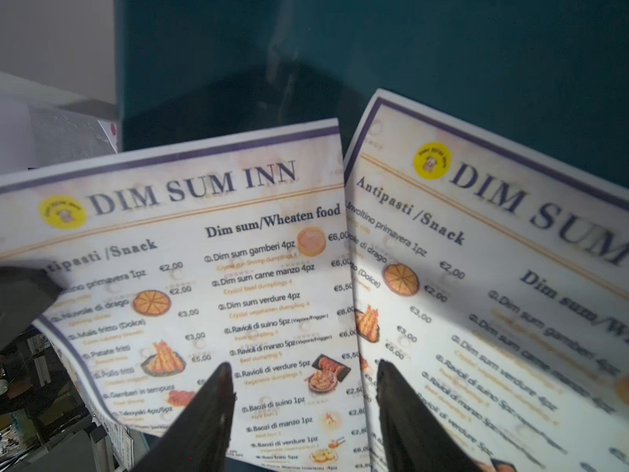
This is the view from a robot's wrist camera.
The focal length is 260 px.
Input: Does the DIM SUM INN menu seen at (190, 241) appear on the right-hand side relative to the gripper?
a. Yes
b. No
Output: b
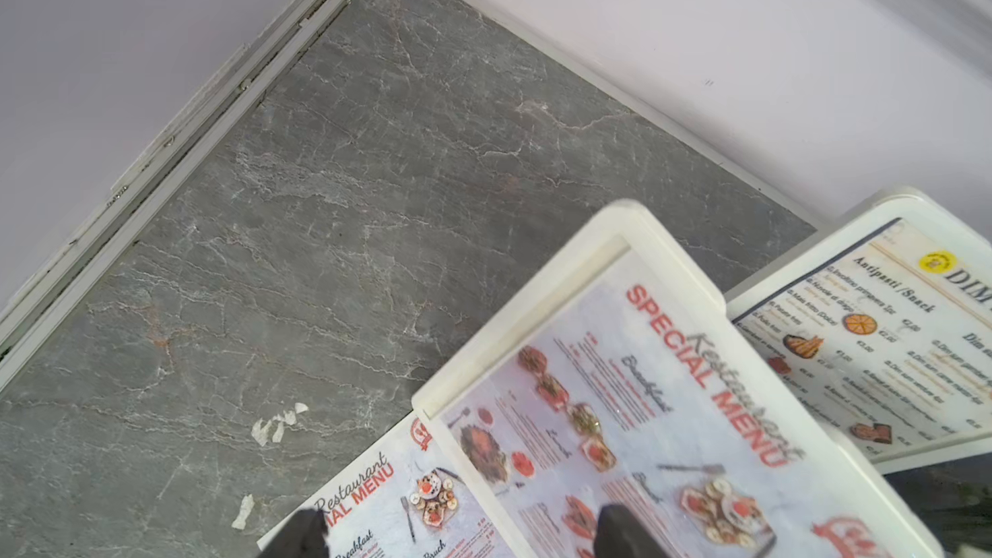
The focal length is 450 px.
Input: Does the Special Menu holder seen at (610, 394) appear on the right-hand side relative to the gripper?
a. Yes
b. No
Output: a
